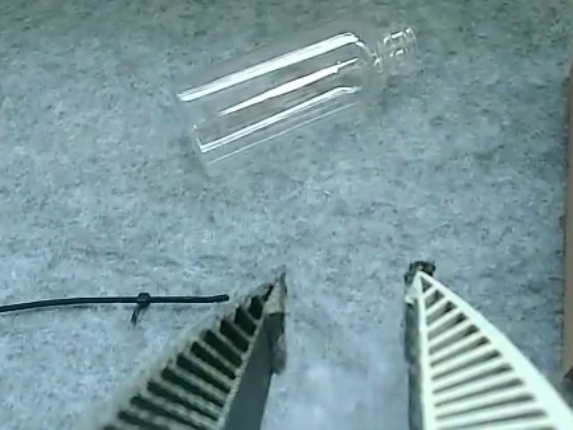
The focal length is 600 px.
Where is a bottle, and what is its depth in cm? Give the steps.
Pixel: (260, 95)
Edges: (189, 129), (412, 29)
Span in pixels = √((412 - 189)² + (129 - 29)²) = 244 px
Physical span ≈ 12.4 cm
Distance from the camera = focal length × physical span / span in pixels = 600 × 12.4 / 244 = 30.5 cm
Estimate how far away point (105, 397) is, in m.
0.218
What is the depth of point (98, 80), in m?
0.309
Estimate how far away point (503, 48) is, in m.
0.292
